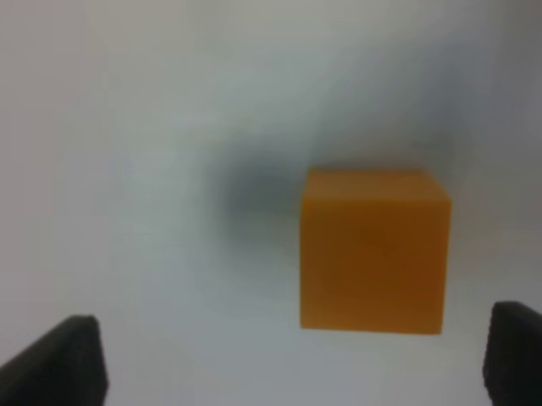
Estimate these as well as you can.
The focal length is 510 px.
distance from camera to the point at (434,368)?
176mm
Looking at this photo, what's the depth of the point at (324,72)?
158mm
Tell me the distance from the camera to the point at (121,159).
171mm
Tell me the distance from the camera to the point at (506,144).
158mm
